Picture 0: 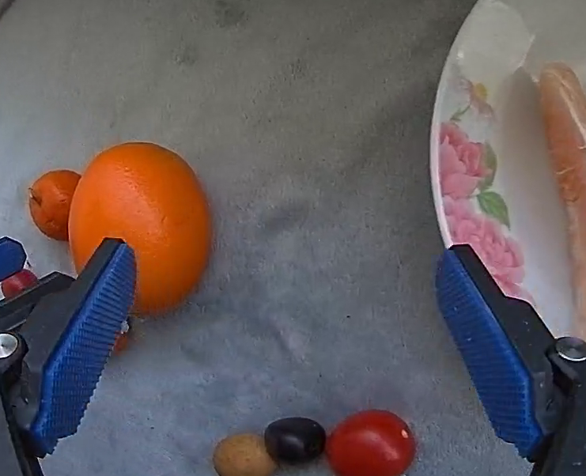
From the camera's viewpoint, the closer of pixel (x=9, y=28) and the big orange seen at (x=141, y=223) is the big orange seen at (x=141, y=223).
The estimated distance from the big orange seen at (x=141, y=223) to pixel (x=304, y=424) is four inches.
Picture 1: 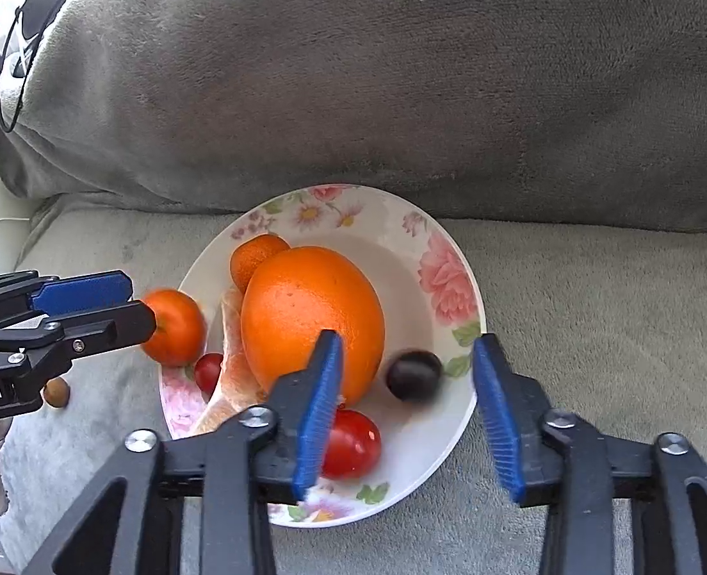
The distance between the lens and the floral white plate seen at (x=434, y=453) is six inches.
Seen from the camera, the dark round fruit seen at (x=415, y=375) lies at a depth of six inches.
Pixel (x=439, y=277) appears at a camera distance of seven inches.
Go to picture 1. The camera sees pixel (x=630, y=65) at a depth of four inches.
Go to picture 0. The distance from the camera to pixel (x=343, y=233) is eight inches.
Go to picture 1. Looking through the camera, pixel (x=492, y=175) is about seven inches away.
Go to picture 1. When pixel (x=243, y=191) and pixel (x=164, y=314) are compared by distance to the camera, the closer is pixel (x=164, y=314).
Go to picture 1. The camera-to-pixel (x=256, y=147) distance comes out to eight inches.
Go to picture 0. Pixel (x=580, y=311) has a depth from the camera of five inches.
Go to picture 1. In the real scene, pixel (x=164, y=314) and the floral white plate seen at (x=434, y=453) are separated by six inches, point to point.
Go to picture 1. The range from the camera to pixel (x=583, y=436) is three inches.
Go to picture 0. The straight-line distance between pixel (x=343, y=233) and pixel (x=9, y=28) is thirteen inches.
